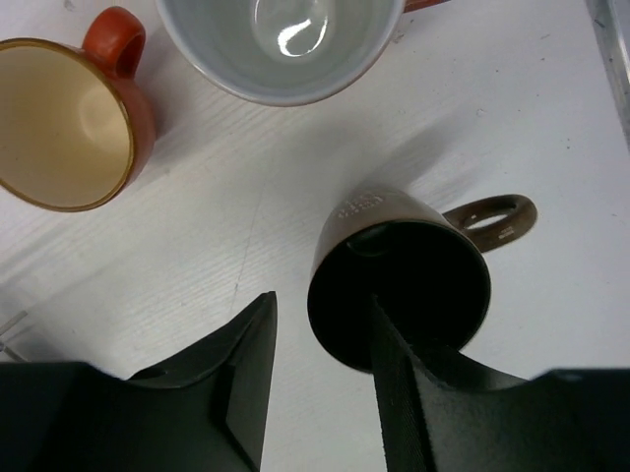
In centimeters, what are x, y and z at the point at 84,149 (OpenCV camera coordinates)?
(-11.4, -4.4, 18.3)

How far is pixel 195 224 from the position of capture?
0.724 ft

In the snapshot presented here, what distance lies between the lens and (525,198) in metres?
0.149

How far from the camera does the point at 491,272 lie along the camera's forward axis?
23.7 centimetres

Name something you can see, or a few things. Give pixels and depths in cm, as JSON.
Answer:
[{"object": "table", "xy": [246, 206], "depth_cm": 21.7}, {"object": "dark brown mug", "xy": [379, 211], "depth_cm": 14.3}]

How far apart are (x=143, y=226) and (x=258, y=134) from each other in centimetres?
8.6

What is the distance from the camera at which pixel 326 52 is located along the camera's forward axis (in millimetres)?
188

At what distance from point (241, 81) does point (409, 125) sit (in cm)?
11.5

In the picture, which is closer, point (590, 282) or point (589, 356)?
point (590, 282)

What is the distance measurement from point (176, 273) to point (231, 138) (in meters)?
0.089

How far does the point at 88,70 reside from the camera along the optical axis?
0.458ft

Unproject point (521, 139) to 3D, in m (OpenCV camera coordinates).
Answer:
(0.106, -0.055, 0.206)

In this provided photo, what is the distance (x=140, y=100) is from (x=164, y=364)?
0.126 meters

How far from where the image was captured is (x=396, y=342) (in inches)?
3.62

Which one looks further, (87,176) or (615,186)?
(615,186)

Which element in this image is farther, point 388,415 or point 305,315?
point 305,315

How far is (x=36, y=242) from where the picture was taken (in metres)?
0.223

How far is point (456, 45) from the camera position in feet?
0.618
